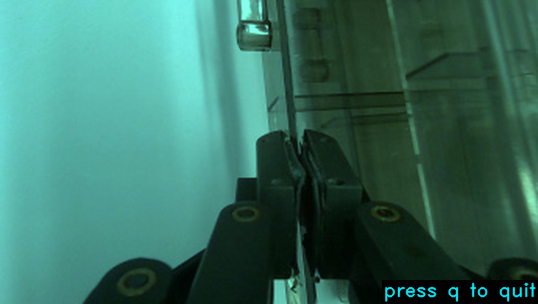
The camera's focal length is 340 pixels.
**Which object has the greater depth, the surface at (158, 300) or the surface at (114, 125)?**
The surface at (114, 125)

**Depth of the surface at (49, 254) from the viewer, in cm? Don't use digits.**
Fourteen centimetres

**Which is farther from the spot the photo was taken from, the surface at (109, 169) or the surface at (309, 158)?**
The surface at (109, 169)

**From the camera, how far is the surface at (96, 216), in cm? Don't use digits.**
Fifteen centimetres

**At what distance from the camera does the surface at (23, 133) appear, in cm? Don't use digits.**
Fourteen centimetres

